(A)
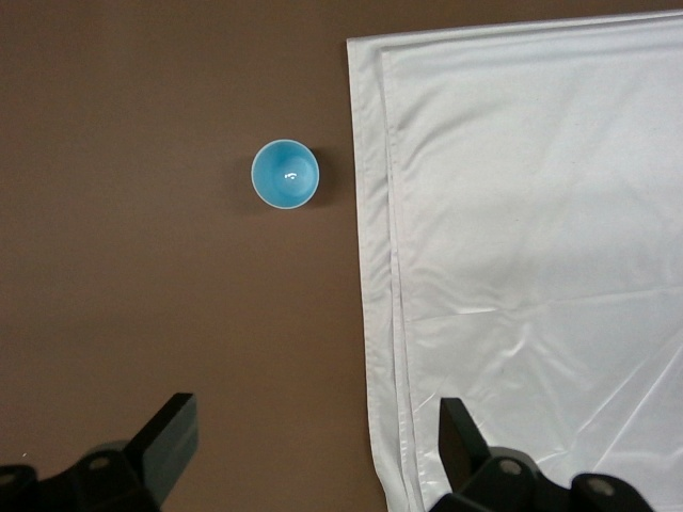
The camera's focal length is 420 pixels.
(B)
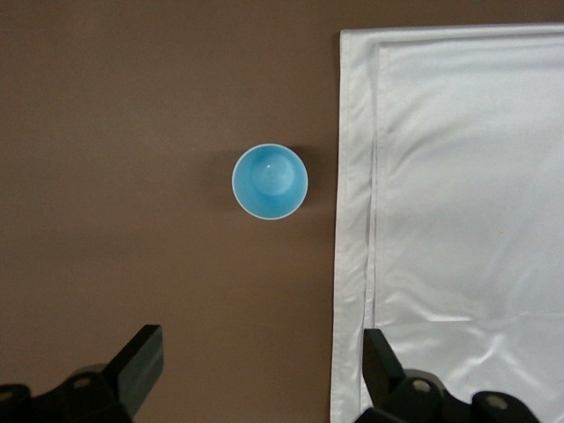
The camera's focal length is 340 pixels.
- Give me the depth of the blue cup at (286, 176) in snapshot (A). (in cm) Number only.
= 54.3
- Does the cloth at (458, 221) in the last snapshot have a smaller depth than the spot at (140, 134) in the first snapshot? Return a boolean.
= true
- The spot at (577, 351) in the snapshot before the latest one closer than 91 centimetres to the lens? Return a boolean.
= true
